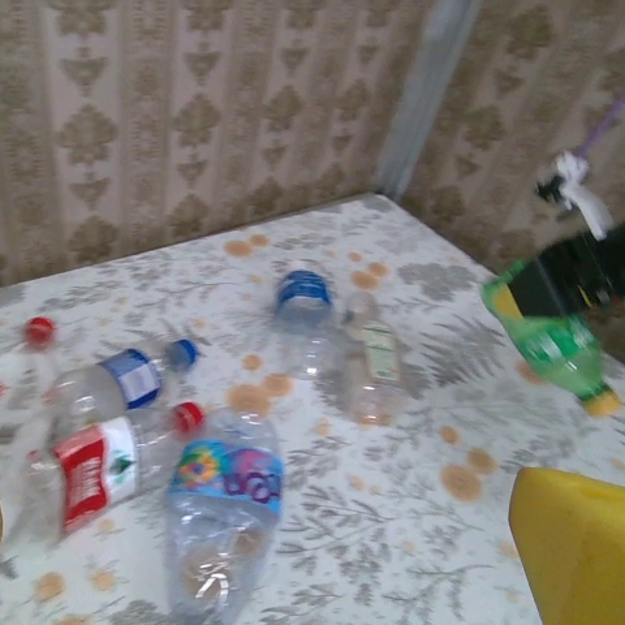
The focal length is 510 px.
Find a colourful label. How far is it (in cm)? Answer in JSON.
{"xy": [215, 468], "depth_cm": 40.5}
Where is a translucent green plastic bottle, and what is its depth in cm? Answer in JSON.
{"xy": [556, 345], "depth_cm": 46.0}
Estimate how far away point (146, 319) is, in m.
0.585
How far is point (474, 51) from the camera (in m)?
0.756
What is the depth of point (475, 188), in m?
0.822
